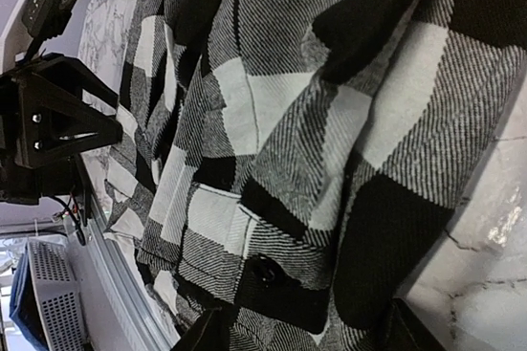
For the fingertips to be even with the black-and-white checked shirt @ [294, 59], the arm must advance 3.8 centimetres.
